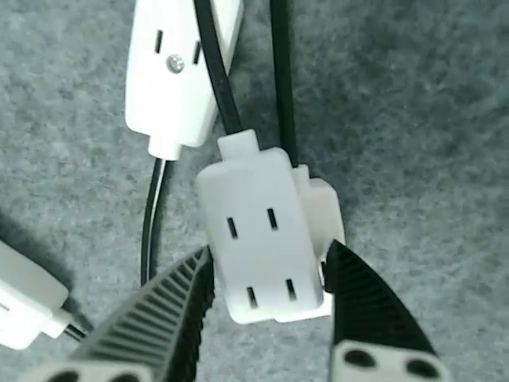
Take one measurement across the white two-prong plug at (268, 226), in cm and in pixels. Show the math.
Physical span ≈ 4.6 cm
Opposite edges: (209, 240), (339, 211)
Span in the image = √((339 − 209)² + (240 − 211)²) = 133 px
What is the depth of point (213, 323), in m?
0.160
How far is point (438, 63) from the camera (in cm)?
12.2
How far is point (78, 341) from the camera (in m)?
0.162
